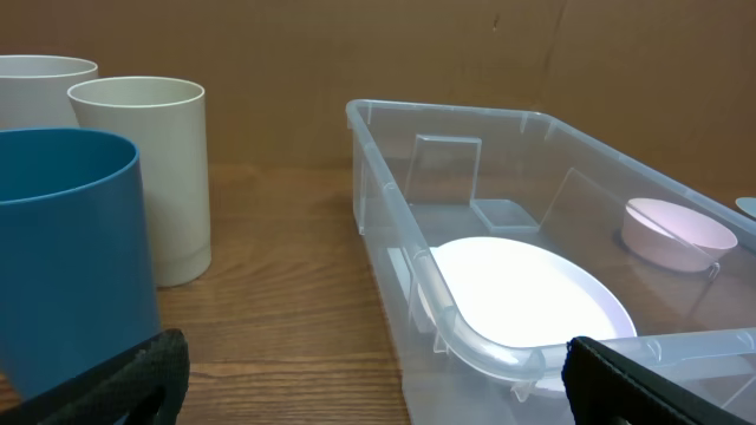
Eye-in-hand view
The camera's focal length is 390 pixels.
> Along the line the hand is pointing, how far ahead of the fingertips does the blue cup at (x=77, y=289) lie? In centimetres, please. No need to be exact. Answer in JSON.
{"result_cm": 8}
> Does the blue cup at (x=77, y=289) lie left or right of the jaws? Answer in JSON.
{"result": "left"}
